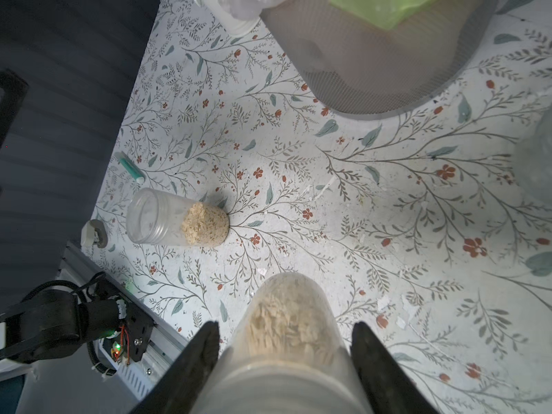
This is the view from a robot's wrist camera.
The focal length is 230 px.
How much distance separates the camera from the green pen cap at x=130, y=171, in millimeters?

Somewhere near 528 millimeters.

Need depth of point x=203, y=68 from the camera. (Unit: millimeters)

Roughly 474 millimeters.

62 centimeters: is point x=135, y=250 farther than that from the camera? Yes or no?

No.

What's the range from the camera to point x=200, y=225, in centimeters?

32.7 centimeters from the camera.

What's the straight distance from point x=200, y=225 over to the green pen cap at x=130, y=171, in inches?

Straight line: 12.2 inches.

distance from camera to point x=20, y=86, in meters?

Roughly 0.172 meters from the viewpoint.

